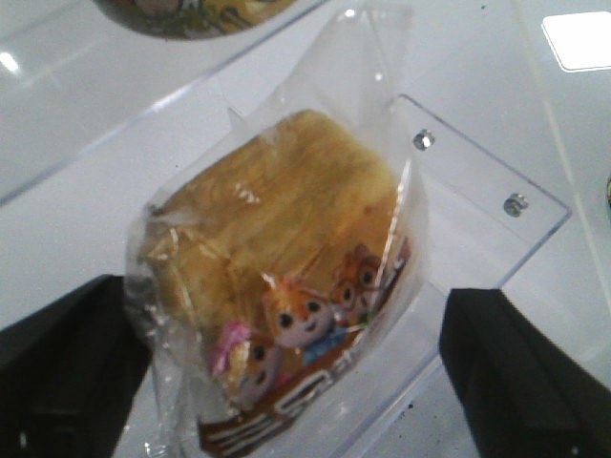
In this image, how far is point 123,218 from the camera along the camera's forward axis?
316 mm

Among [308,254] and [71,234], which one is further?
[71,234]

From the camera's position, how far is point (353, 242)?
99mm

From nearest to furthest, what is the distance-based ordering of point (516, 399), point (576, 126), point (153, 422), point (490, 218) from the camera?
point (516, 399) < point (153, 422) < point (490, 218) < point (576, 126)

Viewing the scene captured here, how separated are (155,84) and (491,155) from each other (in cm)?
26.4

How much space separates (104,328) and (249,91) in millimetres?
304

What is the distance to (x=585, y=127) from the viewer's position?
339 mm

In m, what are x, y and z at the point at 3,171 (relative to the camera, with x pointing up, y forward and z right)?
(0.026, 0.341, -0.219)

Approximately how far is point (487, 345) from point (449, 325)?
0.019m

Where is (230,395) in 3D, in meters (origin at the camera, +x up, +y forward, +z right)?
(-0.033, 0.084, -0.013)

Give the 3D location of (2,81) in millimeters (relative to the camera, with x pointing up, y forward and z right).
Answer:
(104, 389, -250)

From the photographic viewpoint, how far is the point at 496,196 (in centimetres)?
31.5

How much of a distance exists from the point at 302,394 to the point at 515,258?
241 mm

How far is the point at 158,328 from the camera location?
0.296ft

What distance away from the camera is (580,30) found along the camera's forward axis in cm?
38.8

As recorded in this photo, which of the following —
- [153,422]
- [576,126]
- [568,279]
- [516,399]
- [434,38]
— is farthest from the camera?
[434,38]

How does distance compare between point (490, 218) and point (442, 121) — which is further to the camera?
point (442, 121)

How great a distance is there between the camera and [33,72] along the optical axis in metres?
0.392

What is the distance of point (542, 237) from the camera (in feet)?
0.980

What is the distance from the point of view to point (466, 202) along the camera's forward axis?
31.4 centimetres

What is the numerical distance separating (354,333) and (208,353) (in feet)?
0.093

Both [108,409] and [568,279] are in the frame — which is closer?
[108,409]

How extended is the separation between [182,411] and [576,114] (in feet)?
1.159
